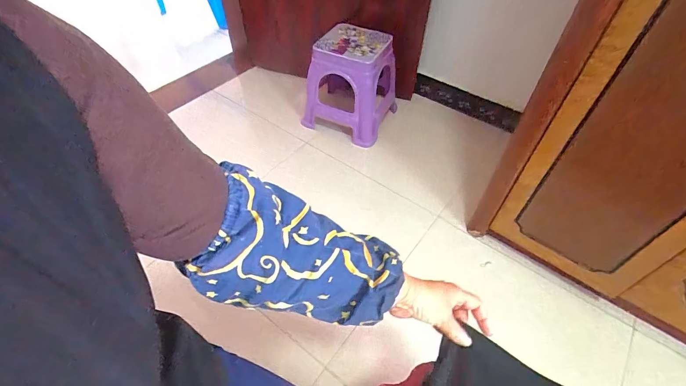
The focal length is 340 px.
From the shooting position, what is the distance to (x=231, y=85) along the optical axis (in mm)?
1598

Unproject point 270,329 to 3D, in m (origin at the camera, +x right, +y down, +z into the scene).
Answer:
(-0.183, 0.344, 0.859)

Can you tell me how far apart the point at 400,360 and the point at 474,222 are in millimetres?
478

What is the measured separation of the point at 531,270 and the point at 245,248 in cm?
98.4

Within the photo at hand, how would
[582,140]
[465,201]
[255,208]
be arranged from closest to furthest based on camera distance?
[255,208], [582,140], [465,201]

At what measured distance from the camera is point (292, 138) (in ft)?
4.454

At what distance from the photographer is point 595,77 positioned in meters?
0.667

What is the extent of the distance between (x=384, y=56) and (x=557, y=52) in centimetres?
58.8

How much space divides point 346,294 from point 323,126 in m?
1.060

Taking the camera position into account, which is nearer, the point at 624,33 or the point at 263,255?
the point at 263,255

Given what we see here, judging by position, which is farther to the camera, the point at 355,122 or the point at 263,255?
the point at 355,122

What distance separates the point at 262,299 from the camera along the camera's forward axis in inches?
12.77

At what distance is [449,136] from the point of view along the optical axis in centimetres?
125.9

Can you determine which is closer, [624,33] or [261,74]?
[624,33]

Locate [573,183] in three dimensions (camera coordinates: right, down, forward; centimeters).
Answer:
(56.3, -2.2, 83.5)

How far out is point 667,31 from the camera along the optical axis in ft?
1.905

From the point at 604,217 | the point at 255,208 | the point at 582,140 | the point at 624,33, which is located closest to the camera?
the point at 255,208

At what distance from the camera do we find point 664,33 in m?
0.583

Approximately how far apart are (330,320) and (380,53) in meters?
1.001

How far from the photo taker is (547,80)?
72.5 centimetres

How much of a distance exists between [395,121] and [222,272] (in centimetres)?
121.8

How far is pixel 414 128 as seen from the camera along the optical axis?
4.386 ft

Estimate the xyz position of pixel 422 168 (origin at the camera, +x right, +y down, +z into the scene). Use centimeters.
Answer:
(29.1, -8.9, 124.7)
